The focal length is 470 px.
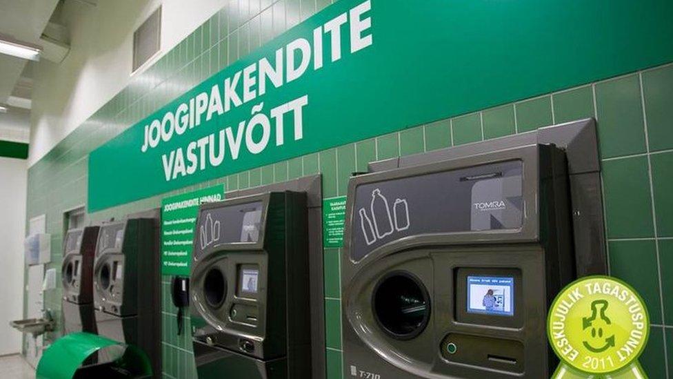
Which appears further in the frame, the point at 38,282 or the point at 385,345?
the point at 38,282

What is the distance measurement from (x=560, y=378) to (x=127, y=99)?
13.8ft

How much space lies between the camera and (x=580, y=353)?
2.49ft

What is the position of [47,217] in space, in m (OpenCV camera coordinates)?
(-4.15, 0.41, 6.73)

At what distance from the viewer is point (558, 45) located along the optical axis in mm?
1279

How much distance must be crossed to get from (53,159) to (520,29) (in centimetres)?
675

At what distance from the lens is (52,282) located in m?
5.90

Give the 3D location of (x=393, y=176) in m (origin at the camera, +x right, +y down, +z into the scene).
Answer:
(0.16, -0.04, 1.33)

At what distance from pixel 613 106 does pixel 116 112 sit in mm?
4227

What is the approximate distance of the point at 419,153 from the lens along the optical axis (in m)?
1.59

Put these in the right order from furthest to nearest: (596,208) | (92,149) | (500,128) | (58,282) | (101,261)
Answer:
(58,282) > (92,149) > (101,261) > (500,128) > (596,208)

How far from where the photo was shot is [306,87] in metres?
2.14

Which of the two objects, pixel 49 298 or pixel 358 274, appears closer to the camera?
pixel 358 274

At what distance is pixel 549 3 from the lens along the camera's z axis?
4.27 ft

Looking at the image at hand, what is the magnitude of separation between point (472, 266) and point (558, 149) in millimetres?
394

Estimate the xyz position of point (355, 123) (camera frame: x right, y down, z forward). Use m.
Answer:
(0.08, -0.26, 1.88)

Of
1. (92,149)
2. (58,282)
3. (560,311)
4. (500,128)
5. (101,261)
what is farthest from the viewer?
(58,282)

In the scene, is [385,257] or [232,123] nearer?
[385,257]

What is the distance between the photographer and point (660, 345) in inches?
43.2

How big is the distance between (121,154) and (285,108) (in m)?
2.51

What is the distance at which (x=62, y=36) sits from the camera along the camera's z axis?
6.11 metres

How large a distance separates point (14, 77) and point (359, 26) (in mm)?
6240

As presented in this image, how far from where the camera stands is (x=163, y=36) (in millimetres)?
3609
